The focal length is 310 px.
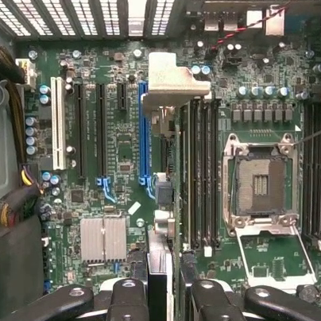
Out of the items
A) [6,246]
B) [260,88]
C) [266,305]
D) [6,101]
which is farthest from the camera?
[260,88]

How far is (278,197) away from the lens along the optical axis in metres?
0.320

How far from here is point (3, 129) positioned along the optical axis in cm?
26.6

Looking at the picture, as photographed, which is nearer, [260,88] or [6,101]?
[6,101]

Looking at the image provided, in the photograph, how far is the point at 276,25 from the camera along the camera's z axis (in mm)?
286

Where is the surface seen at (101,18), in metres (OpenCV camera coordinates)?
(-0.048, -0.115, 0.252)

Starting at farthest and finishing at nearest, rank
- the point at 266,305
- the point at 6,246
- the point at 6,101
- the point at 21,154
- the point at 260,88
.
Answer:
the point at 260,88
the point at 21,154
the point at 6,101
the point at 6,246
the point at 266,305

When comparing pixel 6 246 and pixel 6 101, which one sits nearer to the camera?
pixel 6 246

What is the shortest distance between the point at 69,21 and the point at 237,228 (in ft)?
0.789

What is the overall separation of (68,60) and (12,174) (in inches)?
4.75

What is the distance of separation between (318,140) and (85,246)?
25.4 cm

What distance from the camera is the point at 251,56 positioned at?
0.314m

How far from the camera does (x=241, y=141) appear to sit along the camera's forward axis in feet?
1.036

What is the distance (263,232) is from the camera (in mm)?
313

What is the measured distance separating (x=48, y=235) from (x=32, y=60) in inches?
6.72

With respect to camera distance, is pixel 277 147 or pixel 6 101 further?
pixel 277 147

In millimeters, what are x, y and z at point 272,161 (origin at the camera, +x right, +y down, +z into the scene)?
(111, 1, 318)

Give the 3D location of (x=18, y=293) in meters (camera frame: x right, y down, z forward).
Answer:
(-0.105, 0.098, 0.221)

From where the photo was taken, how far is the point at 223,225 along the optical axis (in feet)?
1.037

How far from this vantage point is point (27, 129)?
290mm

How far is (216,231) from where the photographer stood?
0.312 meters

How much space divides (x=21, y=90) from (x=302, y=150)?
280 mm
